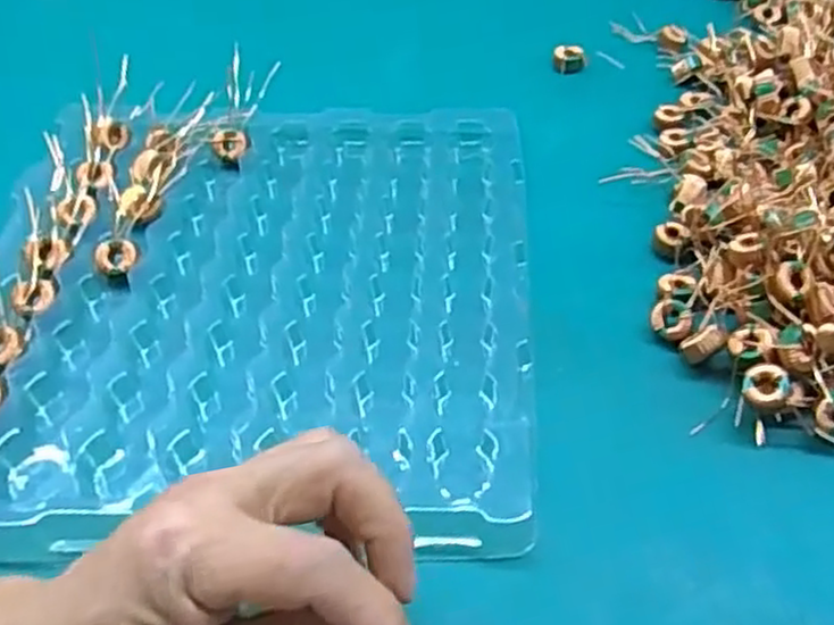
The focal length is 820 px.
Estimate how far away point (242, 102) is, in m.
0.499
